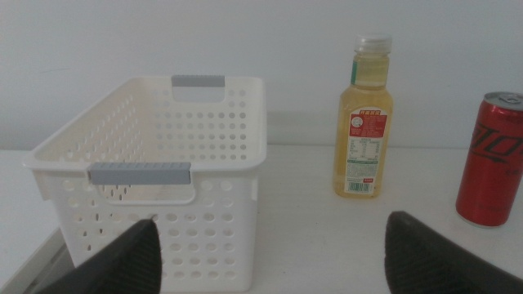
How far forward is the yellow bottle, measured from the fingertips along where the gripper points? Use millimetres. Leave out the unit. Answer: 321
What's the forward offset of the can from the fingertips along the tool axis? Use millimetres. Leave out the unit. Answer: 263
Should the end effector go left or right so it's aligned with the can? Answer: right
Estimate the left/right move needed to align the gripper with the dustbin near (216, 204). Use millimetres. Answer: 38 to the left
So is the yellow bottle left of the fingers, or right of them? Answer: right
how much further forward from fingertips to the dustbin
Use millimetres. Leave out the unit. Answer: 148
